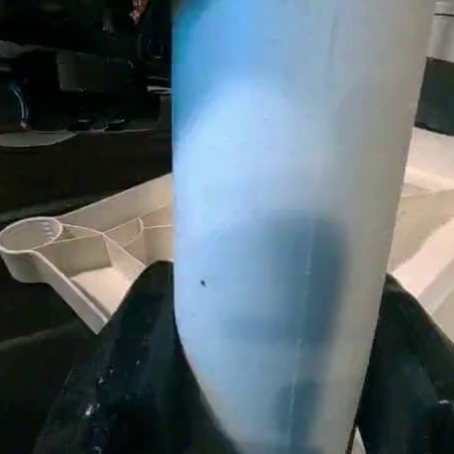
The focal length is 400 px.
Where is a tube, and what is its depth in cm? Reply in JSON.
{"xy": [296, 91], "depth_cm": 5.3}
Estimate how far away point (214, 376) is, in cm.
7.3
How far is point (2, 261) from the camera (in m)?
0.362
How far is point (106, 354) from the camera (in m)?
0.068
